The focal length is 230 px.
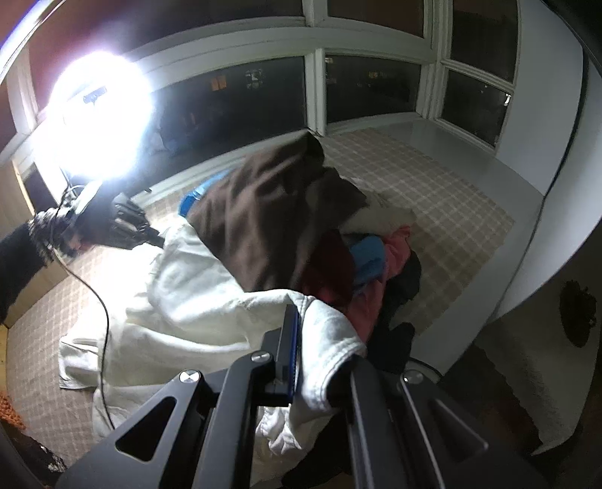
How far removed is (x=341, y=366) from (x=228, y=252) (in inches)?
6.77

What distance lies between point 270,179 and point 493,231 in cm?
57.6

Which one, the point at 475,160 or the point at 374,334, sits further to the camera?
the point at 475,160

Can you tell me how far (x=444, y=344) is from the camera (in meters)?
0.29

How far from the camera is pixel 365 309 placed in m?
0.24

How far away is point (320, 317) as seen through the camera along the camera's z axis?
0.11 m

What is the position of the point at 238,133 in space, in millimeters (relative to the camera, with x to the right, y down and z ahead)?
(-190, -360, 622)

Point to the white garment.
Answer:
[196, 301]

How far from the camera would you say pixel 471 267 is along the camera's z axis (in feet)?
1.26

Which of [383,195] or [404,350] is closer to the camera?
[404,350]

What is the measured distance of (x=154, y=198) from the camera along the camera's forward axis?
0.58m

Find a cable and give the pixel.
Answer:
[101, 301]

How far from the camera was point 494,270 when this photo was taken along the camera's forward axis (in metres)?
0.37

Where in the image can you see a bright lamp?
(97, 98)

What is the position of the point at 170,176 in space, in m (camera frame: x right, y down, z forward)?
(-0.395, -0.225, 0.593)

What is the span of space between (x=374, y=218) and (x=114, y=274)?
1.774 feet

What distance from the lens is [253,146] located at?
0.67 metres

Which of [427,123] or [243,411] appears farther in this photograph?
[427,123]

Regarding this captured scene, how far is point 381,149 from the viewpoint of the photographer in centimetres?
69.9

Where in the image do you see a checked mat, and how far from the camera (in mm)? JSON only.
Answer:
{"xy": [444, 203], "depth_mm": 516}

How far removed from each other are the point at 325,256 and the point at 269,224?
0.06 metres
